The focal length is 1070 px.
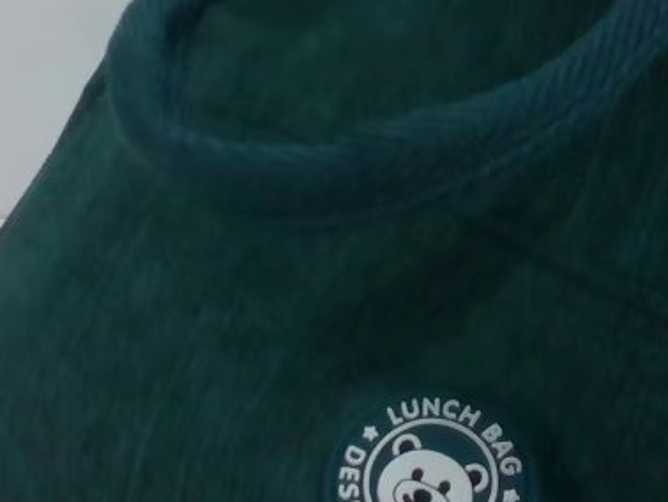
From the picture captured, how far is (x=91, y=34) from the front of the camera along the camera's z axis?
53.5 centimetres

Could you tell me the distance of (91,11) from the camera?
1.733 feet

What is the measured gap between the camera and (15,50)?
0.50m

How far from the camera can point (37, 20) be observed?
50.5cm
